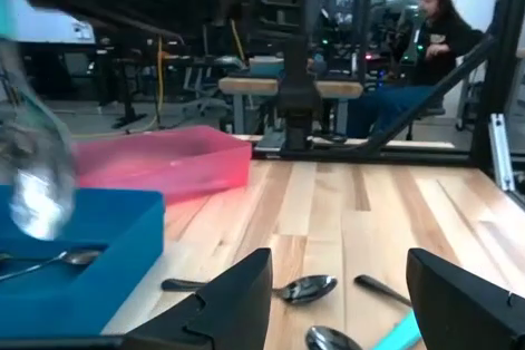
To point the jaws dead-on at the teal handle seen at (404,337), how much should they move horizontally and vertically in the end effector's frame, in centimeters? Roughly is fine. 6 centimeters to the right, 14 centimeters down.
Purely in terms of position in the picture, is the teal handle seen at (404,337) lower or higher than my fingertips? Lower.
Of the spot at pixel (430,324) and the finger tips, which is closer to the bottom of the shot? The spot at pixel (430,324).
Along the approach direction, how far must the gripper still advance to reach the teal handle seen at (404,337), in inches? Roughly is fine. About 5 inches.
